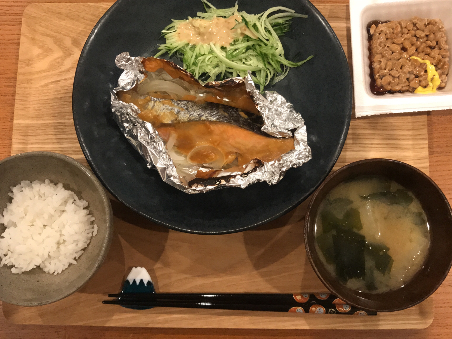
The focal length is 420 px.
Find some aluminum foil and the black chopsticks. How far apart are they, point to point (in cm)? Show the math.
Aluminum foil: at (250, 171), depth ≈ 32.9 cm
Black chopsticks: at (242, 302), depth ≈ 35.0 cm
Offset across the image ≈ 10.9 cm
Depth offset = 35.0 − 32.9 = 2.1 cm
Distance = √(offset across the image² + depth offset²) = √(10.9² + 2.1²) = 11.1 cm
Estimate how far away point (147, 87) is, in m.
0.352
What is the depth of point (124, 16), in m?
0.349
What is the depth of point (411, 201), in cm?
33.1
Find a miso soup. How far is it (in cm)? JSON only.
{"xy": [372, 234], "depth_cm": 32.7}
